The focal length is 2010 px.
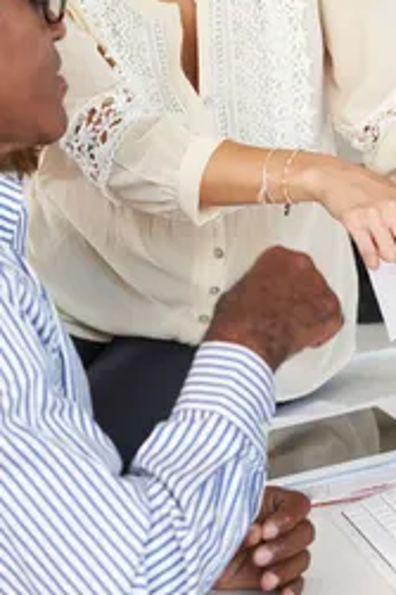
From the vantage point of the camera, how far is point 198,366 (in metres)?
1.56

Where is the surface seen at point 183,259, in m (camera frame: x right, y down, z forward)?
(-0.02, -0.04, 2.19)

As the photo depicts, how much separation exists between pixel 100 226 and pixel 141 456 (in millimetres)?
719

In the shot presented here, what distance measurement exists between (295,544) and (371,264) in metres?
0.28

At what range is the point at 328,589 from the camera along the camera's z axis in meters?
1.73

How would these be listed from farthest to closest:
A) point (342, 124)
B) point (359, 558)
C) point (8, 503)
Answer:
point (342, 124)
point (359, 558)
point (8, 503)

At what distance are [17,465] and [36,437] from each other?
0.03 m

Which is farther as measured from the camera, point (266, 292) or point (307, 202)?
point (307, 202)

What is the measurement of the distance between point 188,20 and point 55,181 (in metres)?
0.24

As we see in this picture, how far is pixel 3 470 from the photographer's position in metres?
1.42

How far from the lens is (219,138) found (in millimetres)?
2093

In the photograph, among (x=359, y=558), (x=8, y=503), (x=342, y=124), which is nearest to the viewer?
(x=8, y=503)

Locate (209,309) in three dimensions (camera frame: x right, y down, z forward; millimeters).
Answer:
(13, 13, 2180)

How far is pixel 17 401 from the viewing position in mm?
1435

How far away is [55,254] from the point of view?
2.23 metres

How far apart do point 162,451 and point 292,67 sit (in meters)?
0.75

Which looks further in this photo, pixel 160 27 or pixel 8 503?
pixel 160 27

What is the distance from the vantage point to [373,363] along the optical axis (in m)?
2.29

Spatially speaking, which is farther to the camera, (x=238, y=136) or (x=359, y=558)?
(x=238, y=136)

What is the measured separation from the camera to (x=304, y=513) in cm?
179

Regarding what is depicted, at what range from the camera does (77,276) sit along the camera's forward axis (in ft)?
7.26

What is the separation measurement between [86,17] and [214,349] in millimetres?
700

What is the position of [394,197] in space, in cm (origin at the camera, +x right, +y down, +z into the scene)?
(18, -9, 186)
